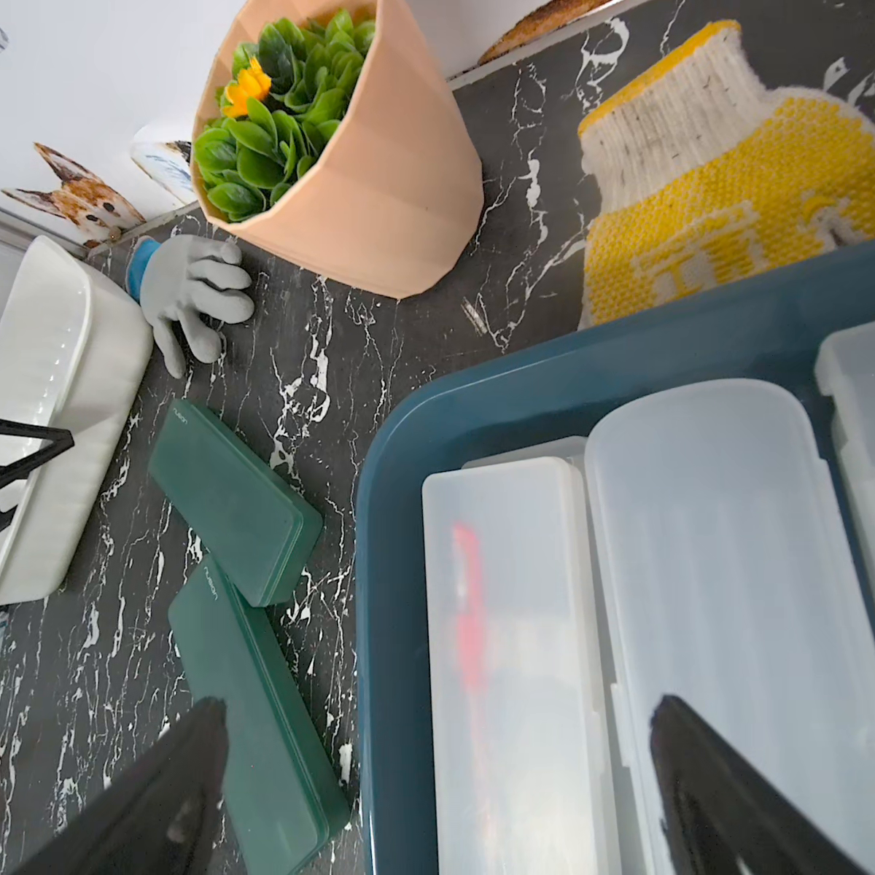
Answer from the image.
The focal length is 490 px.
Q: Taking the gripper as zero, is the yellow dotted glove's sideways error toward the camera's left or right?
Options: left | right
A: right
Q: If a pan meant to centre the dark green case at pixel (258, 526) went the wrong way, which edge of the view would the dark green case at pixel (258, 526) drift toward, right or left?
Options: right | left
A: left
